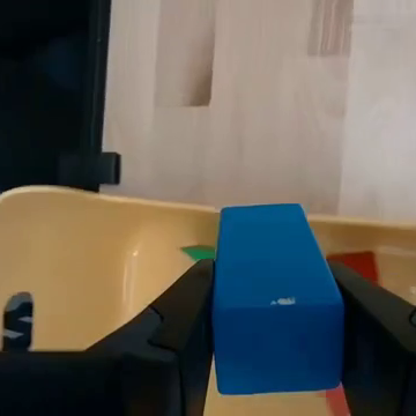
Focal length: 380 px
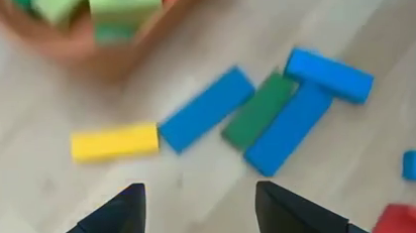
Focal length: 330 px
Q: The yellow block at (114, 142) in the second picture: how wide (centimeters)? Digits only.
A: 2.8
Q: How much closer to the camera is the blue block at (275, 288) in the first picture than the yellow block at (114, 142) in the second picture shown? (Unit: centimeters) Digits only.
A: 20.1
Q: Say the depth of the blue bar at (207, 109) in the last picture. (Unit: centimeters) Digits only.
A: 29.0
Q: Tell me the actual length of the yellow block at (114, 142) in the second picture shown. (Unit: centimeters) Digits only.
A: 7.7
